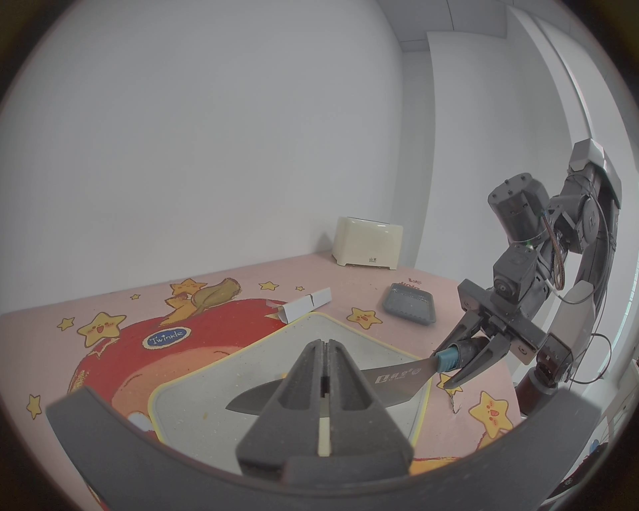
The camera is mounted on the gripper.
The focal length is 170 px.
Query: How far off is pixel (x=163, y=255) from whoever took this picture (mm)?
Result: 272 millimeters
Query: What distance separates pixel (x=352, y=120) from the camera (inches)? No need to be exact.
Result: 26 inches
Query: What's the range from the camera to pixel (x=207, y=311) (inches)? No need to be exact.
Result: 9 inches
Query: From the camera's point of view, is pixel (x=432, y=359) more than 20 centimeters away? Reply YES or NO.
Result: NO
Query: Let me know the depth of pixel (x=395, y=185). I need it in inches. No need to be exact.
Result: 52 inches
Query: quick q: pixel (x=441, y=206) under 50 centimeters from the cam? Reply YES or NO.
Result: NO
